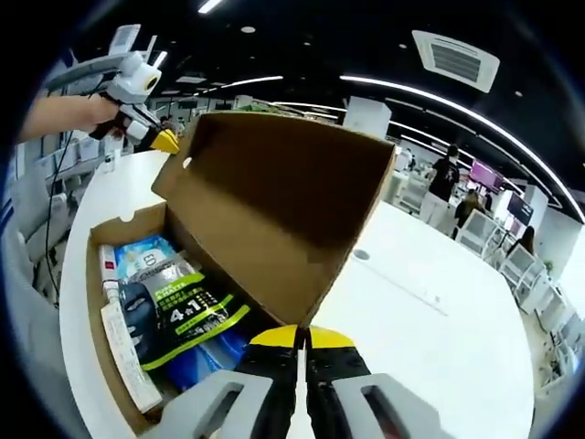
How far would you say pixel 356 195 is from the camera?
0.483 feet

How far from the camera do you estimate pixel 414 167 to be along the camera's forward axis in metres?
4.961

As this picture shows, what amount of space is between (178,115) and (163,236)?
6.558 meters

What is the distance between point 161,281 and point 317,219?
0.190 meters

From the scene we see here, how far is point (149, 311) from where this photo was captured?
13.6 cm

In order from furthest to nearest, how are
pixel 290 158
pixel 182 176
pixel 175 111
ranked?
pixel 175 111 → pixel 182 176 → pixel 290 158

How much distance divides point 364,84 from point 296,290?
17.570 ft

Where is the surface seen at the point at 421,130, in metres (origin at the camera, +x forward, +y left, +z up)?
(4.436, -3.717, 3.225)

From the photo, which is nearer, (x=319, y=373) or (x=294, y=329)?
(x=319, y=373)

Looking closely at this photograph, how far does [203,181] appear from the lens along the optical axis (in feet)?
0.761

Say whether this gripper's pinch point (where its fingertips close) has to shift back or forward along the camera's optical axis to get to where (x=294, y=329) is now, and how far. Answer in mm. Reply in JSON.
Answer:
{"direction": "back", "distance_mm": 28}

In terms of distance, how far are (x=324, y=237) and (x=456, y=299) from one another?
17.54 inches

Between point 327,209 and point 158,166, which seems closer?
point 327,209

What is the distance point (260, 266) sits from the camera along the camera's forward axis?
0.168 meters

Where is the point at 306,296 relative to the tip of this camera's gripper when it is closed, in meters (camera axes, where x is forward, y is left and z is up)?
(0.019, 0.007, 0.007)

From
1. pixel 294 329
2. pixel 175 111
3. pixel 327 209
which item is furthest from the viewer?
pixel 175 111

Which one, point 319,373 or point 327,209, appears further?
point 327,209

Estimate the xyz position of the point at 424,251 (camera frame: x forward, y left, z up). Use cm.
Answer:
(53.3, -40.1, -5.1)

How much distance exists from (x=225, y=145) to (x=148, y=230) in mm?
192

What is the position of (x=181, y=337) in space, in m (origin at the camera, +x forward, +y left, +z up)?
(0.123, 0.101, -0.087)

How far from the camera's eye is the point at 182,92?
3.980 meters

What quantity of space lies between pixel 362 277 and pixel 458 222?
8.009 feet

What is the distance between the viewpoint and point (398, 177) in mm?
2748

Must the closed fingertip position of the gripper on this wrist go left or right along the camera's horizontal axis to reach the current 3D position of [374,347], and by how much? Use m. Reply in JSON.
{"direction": "right", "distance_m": 0.093}

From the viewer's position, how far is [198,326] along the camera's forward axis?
0.137m

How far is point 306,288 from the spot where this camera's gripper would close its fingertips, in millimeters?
26

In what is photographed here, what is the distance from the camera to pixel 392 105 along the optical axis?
4115 mm
